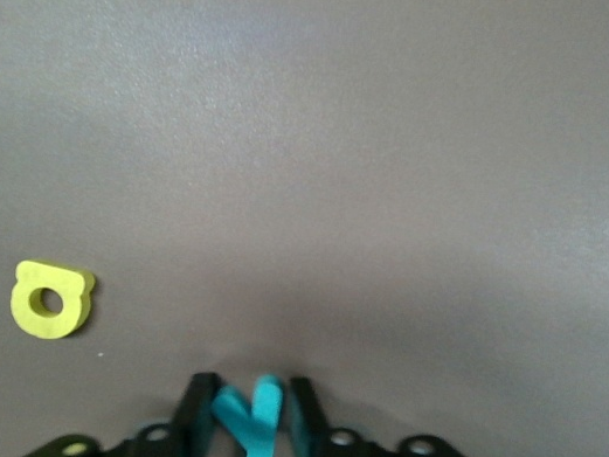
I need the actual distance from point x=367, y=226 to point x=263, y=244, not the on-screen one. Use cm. 3.5 centimeters
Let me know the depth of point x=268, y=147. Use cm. 15.0 centimeters
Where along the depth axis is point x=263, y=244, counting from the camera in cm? 15.2 centimeters
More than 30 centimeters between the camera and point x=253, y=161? no
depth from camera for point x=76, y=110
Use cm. 15.0 centimeters
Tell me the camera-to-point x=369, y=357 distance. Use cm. 15.4 centimeters
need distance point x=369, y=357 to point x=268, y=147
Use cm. 7.9 centimeters
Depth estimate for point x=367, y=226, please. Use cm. 15.2 centimeters
